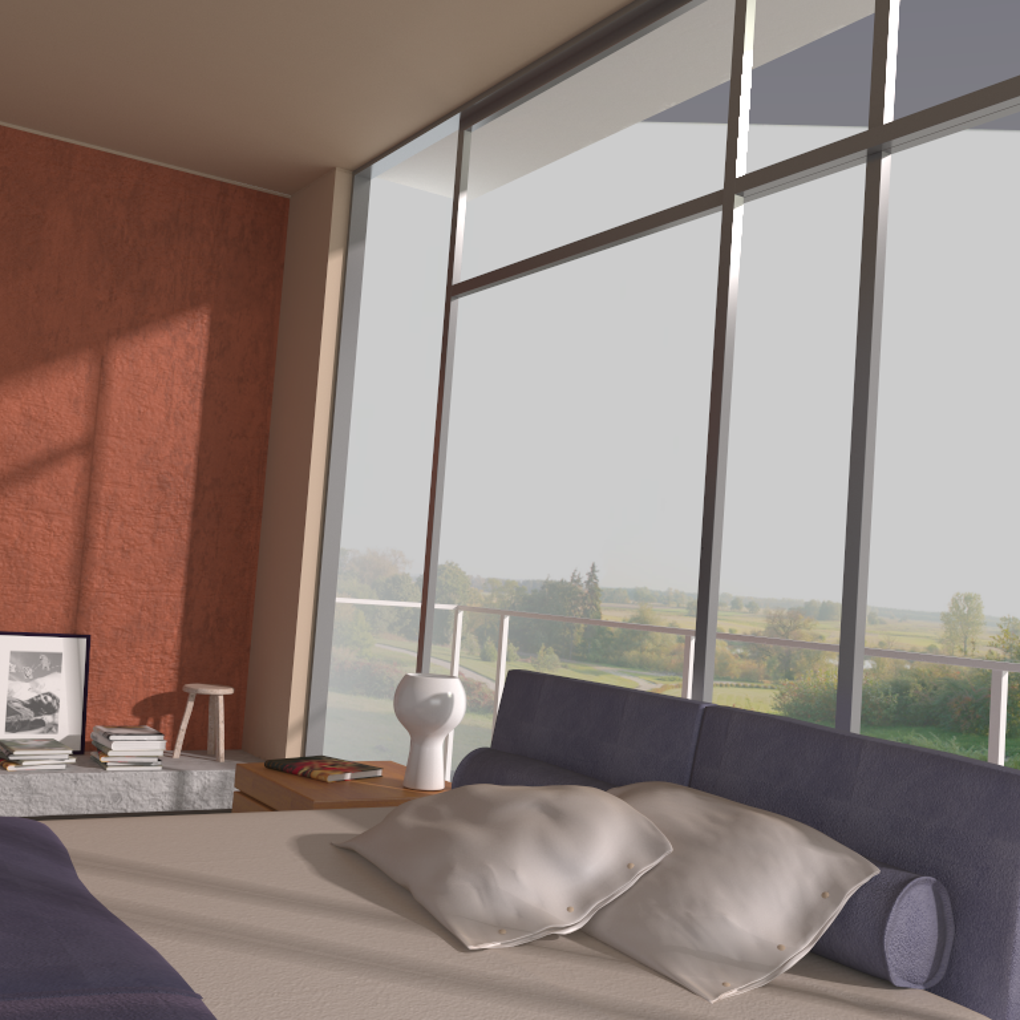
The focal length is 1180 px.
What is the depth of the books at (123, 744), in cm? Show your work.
Endpoints: (91, 740), (165, 745)
True span ≈ 33.6 cm
Apparent span = sqrt((165 - 91)^2 + (745 - 740)^2) = 74 px
Depth = focal length * true span / apparent span = 1180 * 33.6 / 74 = 535.8 cm
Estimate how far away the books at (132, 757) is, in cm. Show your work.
Endpoints: (91, 755), (163, 755)
True span ≈ 32.6 cm
Apparent span = 163 - 91 = 72 px
Depth = focal length * true span / apparent span = 1180 * 32.6 / 72 = 534.3 cm
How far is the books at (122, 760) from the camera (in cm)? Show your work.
Endpoints: (89, 755), (163, 755)
True span ≈ 33.5 cm
Apparent span = 163 - 89 = 74 px
Depth = focal length * true span / apparent span = 1180 * 33.5 / 74 = 534.2 cm
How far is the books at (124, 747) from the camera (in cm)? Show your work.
Endpoints: (92, 744), (164, 749)
True span ≈ 32.9 cm
Apparent span = sqrt((164 - 92)^2 + (749 - 744)^2) = 72 px
Depth = focal length * true span / apparent span = 1180 * 32.9 / 72 = 539.2 cm
